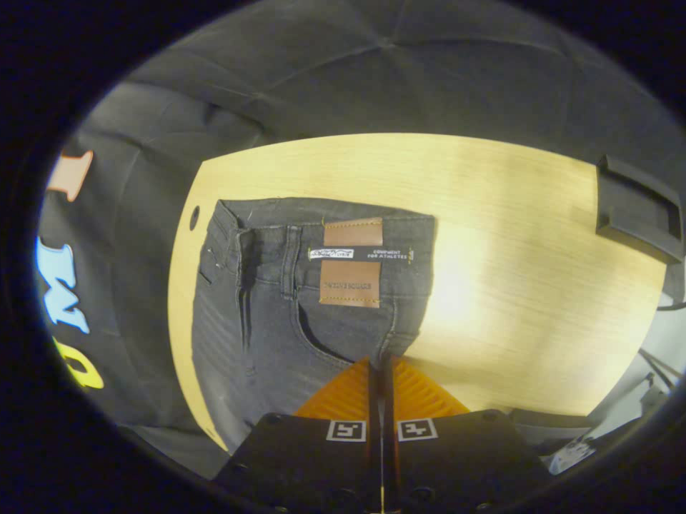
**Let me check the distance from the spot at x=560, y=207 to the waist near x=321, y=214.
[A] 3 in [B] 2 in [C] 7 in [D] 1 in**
C

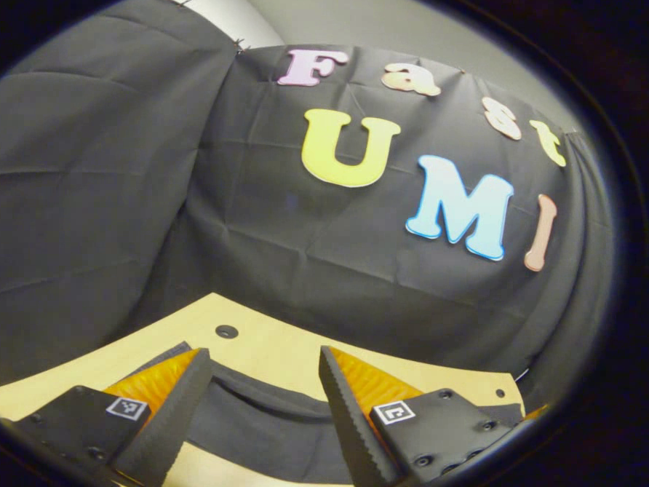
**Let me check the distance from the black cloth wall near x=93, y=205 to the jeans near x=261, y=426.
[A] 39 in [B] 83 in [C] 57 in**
A

